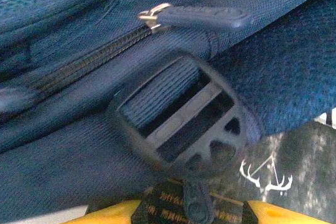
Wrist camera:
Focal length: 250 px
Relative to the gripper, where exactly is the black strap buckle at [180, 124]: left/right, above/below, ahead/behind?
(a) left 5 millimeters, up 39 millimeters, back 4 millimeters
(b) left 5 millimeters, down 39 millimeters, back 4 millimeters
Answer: a
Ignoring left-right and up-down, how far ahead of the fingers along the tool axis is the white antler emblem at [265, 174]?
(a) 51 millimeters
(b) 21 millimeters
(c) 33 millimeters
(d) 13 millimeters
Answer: c
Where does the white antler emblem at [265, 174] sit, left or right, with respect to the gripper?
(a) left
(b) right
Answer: b
